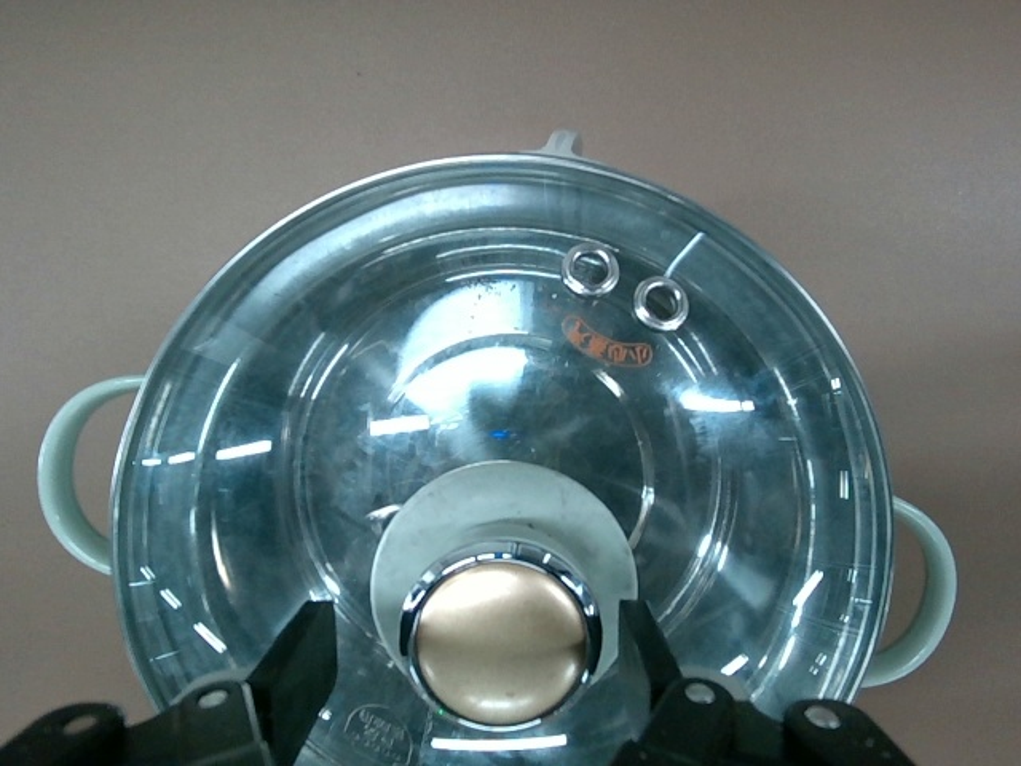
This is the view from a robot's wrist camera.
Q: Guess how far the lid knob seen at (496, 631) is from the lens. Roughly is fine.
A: roughly 0.13 meters
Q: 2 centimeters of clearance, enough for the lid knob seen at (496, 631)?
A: no
